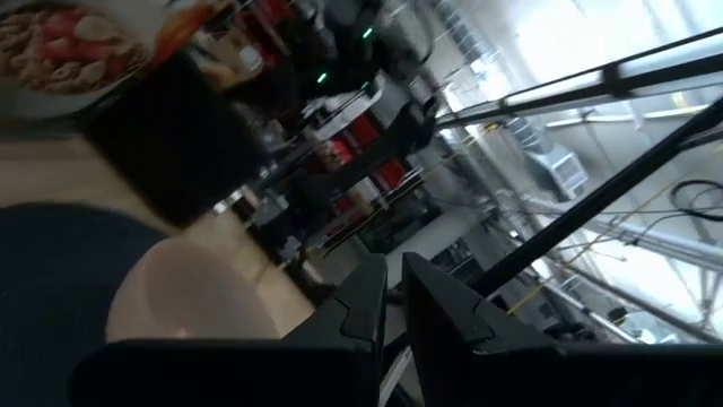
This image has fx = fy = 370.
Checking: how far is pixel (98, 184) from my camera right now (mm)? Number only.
417

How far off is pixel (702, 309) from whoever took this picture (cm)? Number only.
308.2

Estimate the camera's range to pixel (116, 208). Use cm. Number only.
41.6

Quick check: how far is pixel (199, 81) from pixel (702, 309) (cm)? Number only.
417.8

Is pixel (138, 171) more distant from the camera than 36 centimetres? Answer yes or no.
Yes

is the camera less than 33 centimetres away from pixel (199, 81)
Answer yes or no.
No

